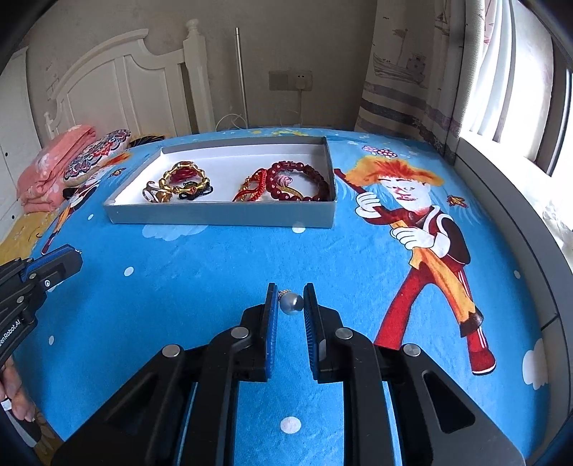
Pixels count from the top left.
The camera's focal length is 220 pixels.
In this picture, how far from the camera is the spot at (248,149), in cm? Roughly 33 cm.
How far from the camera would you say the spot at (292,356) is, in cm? The spot at (292,356) sits about 14 cm away.
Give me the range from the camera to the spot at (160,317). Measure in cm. It's about 15 cm away.
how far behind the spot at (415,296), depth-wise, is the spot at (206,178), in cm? 11 cm behind.
